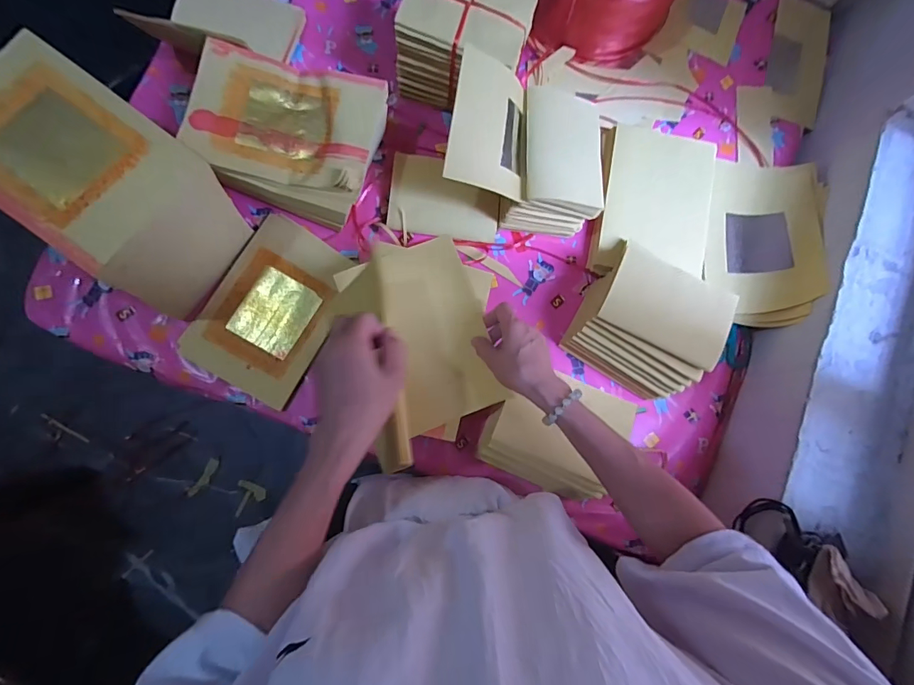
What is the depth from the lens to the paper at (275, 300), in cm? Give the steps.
Edge pixels: (321, 239), (227, 382)
Real size parallel to the image plane: about 24.0 cm
Size in pixels = sqrt((321 - 227)^2 + (382 - 239)^2) = 171 px
Focal length: about 440 px
Depth = focal length * real size / size in pixels = 440 * 24.0 / 171 = 61.8 cm
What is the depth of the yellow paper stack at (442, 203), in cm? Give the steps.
Edge pixels: (389, 191), (499, 208)
Real size parallel to the image plane: about 16.5 cm
Size in pixels = sqrt((499 - 389)^2 + (208 - 191)^2) = 111 px
Depth = focal length * real size / size in pixels = 440 * 16.5 / 111 = 65.4 cm
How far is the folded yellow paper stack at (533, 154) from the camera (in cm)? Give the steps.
Edge pixels: (505, 65), (505, 228)
Real size parallel to the image plane: about 22.2 cm
Size in pixels = 228 - 65 = 163 px
Depth = focal length * real size / size in pixels = 440 * 22.2 / 163 = 59.9 cm
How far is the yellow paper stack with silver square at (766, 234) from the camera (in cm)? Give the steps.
Edge pixels: (770, 166), (770, 328)
Real size parallel to the image plane: about 24.2 cm
Size in pixels = 328 - 166 = 162 px
Depth = focal length * real size / size in pixels = 440 * 24.2 / 162 = 65.7 cm
